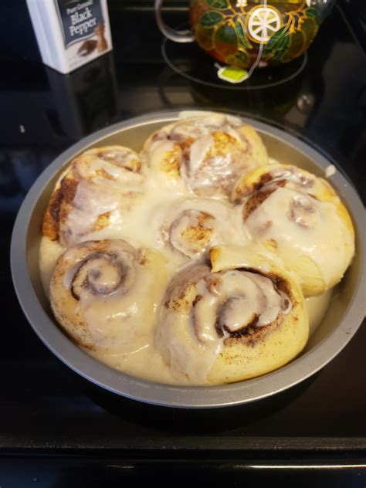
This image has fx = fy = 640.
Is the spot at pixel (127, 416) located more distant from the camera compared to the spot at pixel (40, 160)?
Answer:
No.
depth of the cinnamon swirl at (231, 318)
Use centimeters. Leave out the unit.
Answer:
36.8
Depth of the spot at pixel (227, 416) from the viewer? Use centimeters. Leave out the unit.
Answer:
37.9
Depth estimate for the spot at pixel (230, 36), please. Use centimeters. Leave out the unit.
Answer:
53.7
